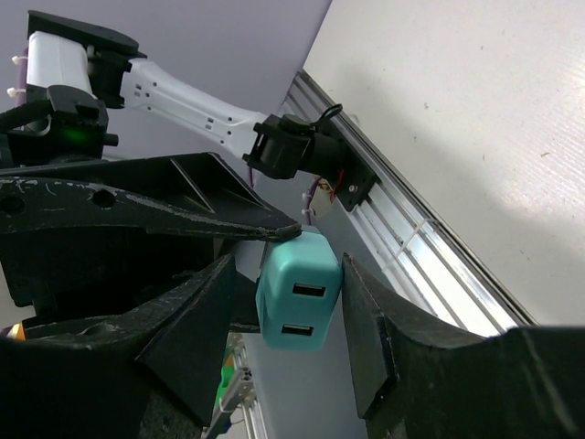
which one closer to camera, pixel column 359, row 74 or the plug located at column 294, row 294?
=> The plug located at column 294, row 294.
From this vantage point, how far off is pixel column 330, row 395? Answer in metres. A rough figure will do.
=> 0.52 m.
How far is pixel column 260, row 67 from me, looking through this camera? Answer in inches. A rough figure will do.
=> 30 in.
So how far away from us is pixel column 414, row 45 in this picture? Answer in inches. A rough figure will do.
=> 19 in.
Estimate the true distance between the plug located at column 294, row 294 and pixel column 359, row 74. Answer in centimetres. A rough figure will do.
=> 53 cm.
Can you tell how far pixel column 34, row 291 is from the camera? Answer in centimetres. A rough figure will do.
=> 16 cm.
